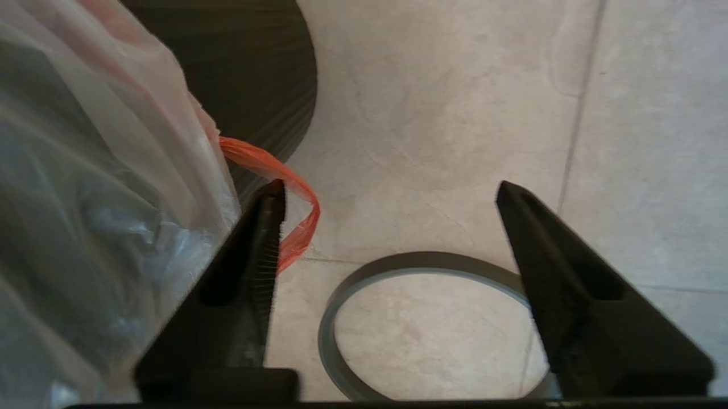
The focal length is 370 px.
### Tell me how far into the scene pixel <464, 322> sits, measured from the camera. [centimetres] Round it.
35

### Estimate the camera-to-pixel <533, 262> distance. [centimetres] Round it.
9

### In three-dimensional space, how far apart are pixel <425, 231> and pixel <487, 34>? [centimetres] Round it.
16

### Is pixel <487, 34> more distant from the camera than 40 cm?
No.

